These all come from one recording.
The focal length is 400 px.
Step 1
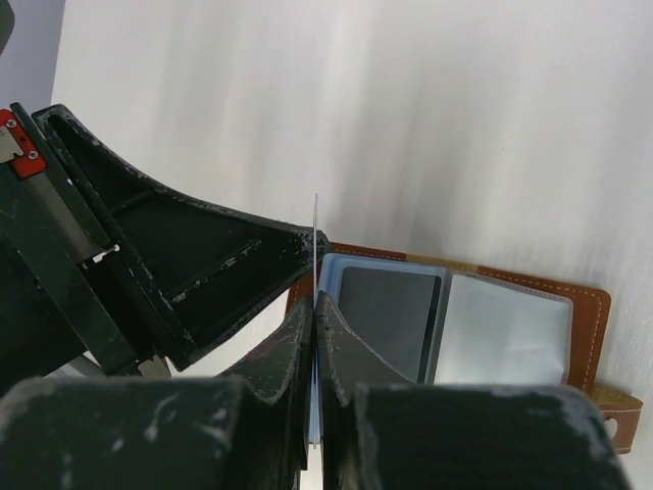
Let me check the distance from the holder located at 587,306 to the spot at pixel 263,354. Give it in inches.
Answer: 6
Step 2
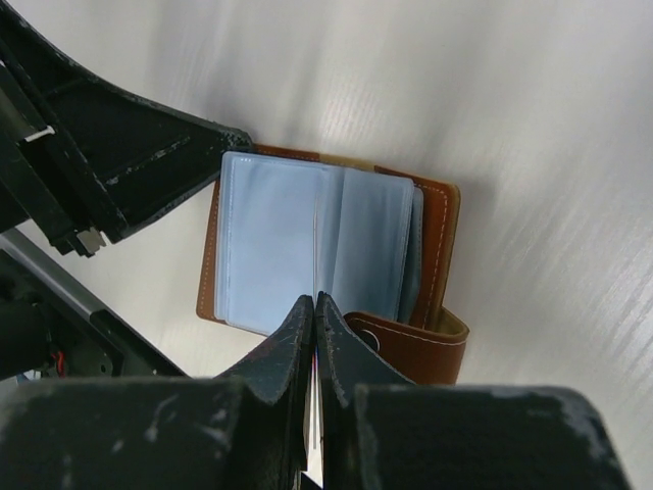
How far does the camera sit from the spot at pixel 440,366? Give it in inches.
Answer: 6
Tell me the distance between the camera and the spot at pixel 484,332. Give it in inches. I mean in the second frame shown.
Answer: 7
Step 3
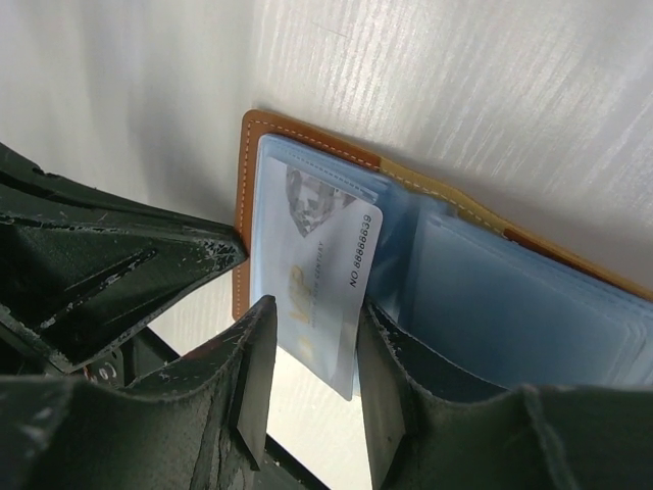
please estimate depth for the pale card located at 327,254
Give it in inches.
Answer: 5
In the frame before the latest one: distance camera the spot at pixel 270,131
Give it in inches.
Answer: 9
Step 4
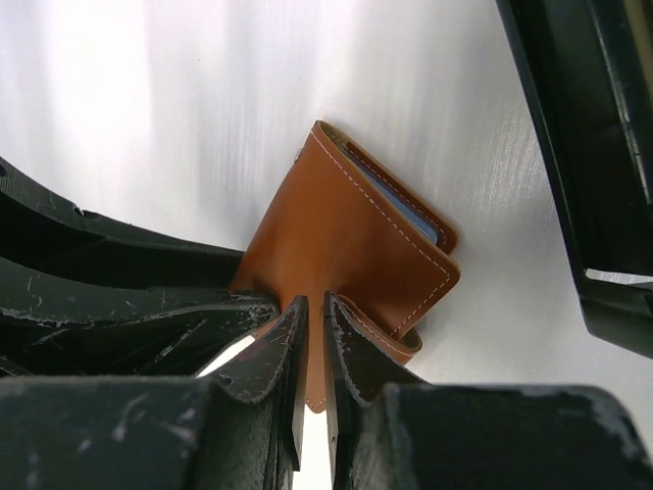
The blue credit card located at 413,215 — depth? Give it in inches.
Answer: 6
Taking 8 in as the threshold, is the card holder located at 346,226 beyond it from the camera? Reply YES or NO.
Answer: NO
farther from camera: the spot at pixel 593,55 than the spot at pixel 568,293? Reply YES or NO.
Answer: NO
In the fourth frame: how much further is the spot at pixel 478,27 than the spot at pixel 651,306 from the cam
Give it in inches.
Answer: 2
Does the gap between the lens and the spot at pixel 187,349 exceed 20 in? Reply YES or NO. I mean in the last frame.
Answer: NO
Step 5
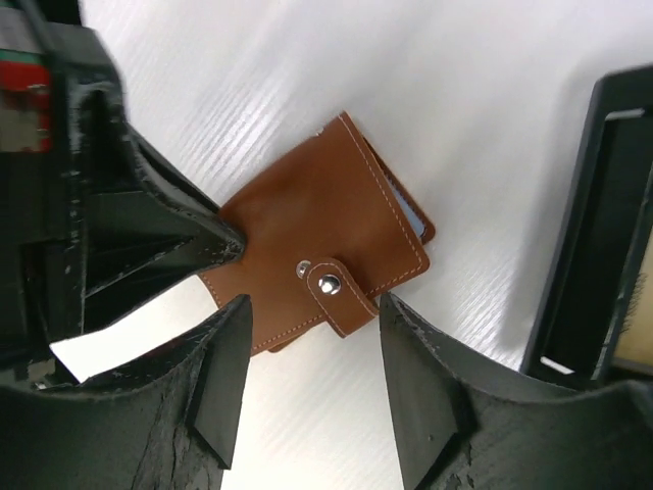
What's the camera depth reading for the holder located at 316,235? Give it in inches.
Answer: 7
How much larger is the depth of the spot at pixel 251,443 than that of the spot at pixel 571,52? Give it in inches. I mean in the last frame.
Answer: 2
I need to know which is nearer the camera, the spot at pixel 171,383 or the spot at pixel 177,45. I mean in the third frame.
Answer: spot at pixel 171,383
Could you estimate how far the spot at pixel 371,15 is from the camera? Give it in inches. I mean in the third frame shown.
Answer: 4
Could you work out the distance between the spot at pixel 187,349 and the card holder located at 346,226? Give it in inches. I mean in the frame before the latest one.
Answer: 3
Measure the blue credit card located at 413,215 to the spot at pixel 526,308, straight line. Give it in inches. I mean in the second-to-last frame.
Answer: 2
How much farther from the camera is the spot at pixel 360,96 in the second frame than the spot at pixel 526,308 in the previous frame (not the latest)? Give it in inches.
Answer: 2
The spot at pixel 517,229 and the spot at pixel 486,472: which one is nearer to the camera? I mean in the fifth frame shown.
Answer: spot at pixel 486,472
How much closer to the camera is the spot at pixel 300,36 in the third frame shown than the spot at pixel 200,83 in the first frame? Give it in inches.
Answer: 8
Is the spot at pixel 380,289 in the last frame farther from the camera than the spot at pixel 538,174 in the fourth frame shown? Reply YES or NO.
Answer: YES
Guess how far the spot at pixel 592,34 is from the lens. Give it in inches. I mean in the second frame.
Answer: 6
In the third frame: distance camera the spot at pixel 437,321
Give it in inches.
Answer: 5
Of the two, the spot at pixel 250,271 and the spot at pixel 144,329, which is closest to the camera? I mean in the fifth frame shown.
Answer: spot at pixel 250,271
